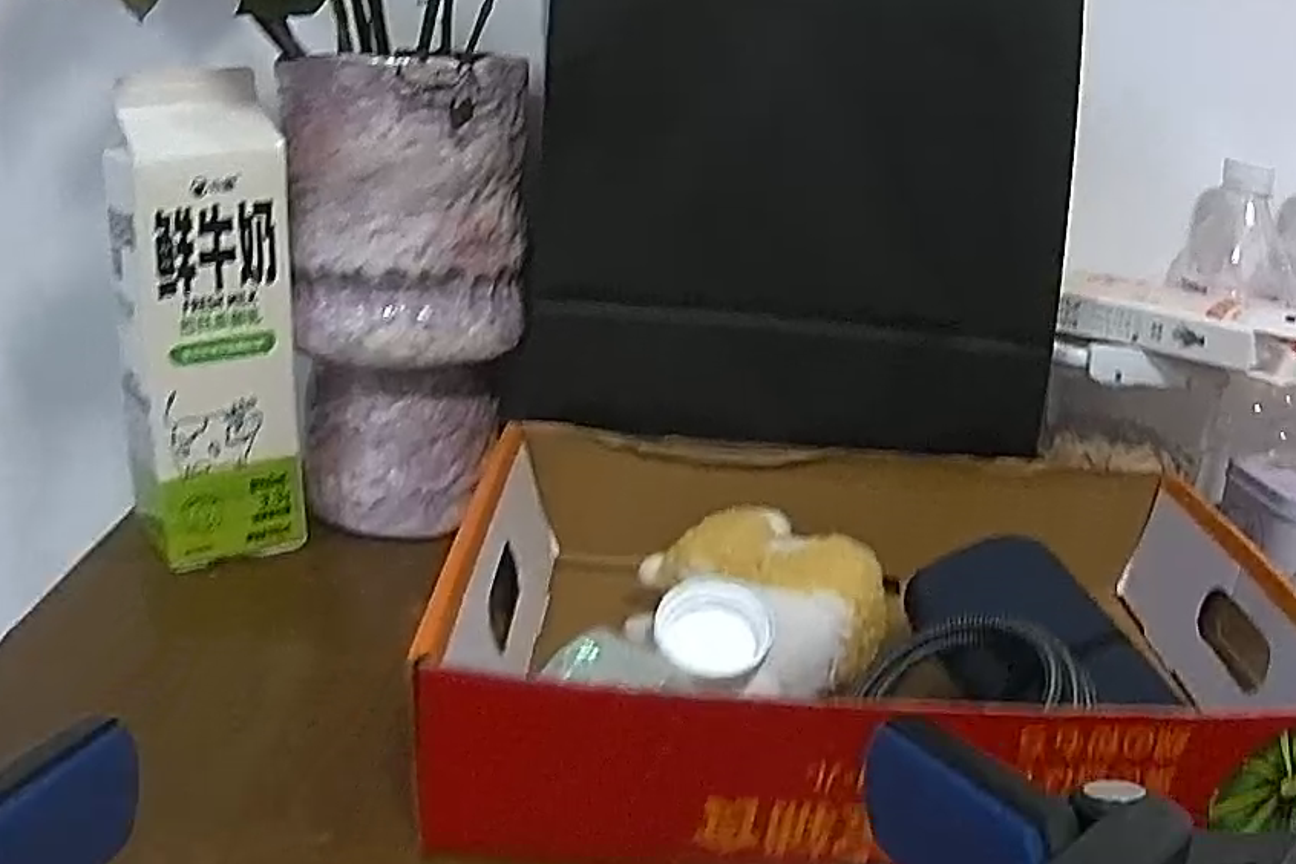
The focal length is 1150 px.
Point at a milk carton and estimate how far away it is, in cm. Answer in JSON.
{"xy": [198, 158], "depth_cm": 48.8}
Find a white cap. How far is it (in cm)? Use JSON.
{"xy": [708, 622], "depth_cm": 38.2}
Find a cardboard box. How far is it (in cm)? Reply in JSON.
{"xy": [521, 766], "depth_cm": 32.9}
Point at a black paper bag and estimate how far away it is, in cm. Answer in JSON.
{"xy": [811, 124], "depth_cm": 49.7}
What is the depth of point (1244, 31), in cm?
54.2
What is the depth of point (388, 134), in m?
0.504
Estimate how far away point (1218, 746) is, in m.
0.296
